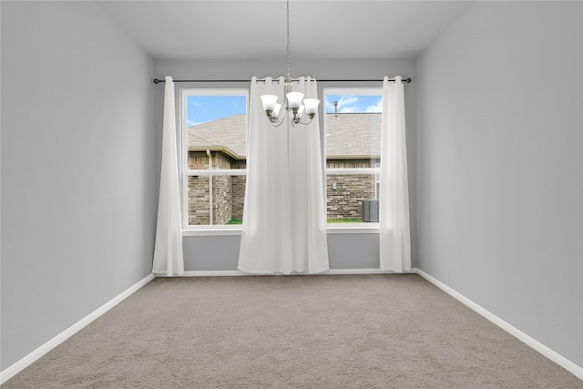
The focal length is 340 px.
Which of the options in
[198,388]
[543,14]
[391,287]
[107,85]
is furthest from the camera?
[391,287]

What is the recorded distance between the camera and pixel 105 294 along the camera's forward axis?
304 centimetres

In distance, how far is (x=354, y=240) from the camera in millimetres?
4281

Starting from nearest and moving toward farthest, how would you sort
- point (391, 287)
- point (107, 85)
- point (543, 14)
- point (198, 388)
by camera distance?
point (198, 388) < point (543, 14) < point (107, 85) < point (391, 287)

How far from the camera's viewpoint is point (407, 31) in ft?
11.6

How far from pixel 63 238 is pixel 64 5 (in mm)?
1719

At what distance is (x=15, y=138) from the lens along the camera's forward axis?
2.03 m

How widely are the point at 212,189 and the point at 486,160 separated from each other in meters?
3.05

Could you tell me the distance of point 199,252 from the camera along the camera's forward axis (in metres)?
4.23

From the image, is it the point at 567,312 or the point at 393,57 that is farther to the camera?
the point at 393,57

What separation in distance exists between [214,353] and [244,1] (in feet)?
9.24

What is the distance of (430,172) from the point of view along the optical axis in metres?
3.87

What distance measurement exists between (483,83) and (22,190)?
3.50 metres

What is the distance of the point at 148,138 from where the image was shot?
3990 millimetres

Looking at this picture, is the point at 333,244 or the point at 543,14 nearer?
the point at 543,14

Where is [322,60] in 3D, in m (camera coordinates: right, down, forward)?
(0.38, -1.68, 4.24)

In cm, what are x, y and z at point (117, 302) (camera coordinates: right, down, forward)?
(-166, 103, 322)

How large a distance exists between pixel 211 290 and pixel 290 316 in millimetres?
1147

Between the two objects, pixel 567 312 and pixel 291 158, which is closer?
pixel 567 312

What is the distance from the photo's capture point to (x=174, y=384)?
1.88m

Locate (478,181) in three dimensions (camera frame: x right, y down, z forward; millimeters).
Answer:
(1624, -111, 2938)

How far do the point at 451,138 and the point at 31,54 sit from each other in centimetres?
352

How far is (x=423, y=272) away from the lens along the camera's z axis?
13.5 feet
